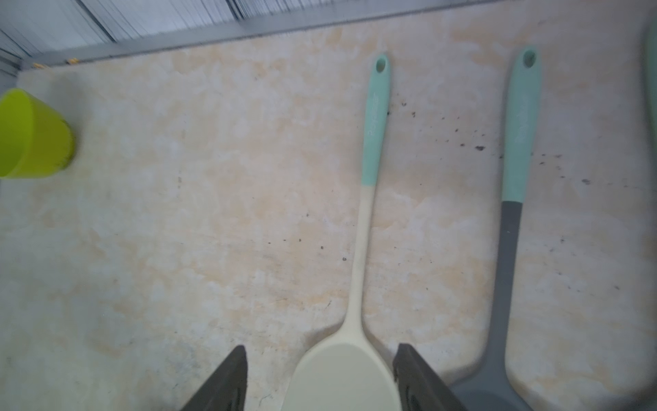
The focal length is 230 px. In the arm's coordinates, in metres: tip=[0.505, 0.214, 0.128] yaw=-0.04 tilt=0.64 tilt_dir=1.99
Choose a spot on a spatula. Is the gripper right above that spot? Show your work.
Spatula: at (343, 375)
Spot straight below the gripper: (365, 295)
Offset right in the picture ≈ -0.020 m
Offset up in the picture ≈ -0.063 m
Picture right, in the arm's axes = (cos(yaw), sin(yaw)) = (cos(-0.04), sin(-0.04)) = (0.999, -0.040)
Picture up, in the arm's axes = (-sin(yaw), cos(yaw)) = (0.040, 0.999)
Move = offset right × picture right + offset up × picture up = -0.020 × (0.999, -0.040) + (-0.063) × (0.040, 0.999) = (-0.023, -0.062) m
Target = tip + move = (0.505, 0.214) + (-0.023, -0.062) = (0.482, 0.152) m
Length of the move = √((-0.023)² + (-0.062)²) = 0.066 m
Lined up (within 0.02 m)? 0.066 ≥ 0.02, so no
